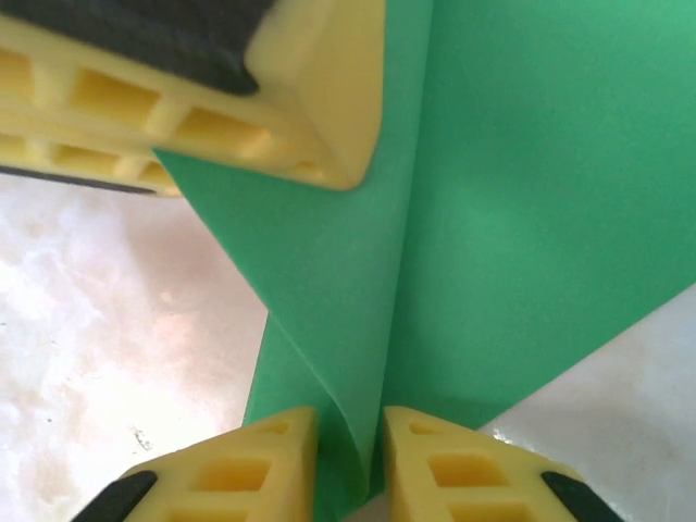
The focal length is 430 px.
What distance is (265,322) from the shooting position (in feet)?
0.34

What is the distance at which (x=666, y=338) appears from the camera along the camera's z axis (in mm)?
93

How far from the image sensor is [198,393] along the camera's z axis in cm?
10.2

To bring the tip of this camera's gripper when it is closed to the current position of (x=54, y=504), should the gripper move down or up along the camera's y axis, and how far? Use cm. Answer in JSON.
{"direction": "down", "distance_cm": 2.2}

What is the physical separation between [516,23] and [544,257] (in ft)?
0.19

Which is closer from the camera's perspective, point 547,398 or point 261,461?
point 261,461

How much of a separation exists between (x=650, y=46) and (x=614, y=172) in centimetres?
3.1

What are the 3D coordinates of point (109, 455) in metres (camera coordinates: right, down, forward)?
(-0.058, 0.046, 0.102)

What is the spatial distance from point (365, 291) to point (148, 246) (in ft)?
0.22

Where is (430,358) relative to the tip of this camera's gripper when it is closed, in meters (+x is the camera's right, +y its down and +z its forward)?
(0.017, -0.015, 0.002)

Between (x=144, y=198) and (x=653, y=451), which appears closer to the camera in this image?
(x=653, y=451)

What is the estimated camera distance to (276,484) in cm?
6.0

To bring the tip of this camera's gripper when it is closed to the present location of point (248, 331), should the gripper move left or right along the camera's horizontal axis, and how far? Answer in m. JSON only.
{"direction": "left", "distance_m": 0.025}

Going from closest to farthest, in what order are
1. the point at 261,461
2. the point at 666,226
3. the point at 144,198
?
the point at 261,461, the point at 666,226, the point at 144,198

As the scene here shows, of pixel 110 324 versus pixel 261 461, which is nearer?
pixel 261 461

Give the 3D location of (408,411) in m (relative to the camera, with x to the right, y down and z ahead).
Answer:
(0.012, 0.029, 0.086)

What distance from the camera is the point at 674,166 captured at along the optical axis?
0.09 m

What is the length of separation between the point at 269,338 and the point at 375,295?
3.6 cm

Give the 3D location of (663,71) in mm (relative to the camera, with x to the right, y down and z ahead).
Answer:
(72, -44, 97)

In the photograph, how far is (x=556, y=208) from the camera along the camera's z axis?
9.6 centimetres

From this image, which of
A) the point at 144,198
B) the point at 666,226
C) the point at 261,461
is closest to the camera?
the point at 261,461

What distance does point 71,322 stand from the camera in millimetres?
109

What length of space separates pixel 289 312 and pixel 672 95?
99mm

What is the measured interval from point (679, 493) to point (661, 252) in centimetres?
5.0

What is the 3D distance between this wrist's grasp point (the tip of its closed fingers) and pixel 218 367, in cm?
3.5

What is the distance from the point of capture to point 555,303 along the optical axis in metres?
0.09

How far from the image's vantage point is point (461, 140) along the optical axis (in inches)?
3.99
